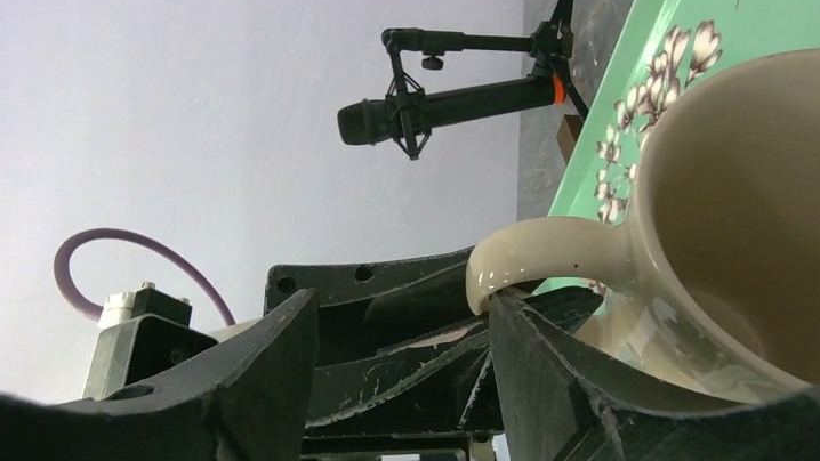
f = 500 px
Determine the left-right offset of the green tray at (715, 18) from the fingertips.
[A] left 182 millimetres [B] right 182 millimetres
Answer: [B] right 182 millimetres
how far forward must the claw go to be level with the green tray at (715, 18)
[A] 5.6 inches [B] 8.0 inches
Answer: [B] 8.0 inches
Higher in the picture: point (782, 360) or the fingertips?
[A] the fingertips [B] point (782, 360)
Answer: [A] the fingertips
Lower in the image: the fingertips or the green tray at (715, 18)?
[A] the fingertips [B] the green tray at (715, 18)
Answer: [A] the fingertips
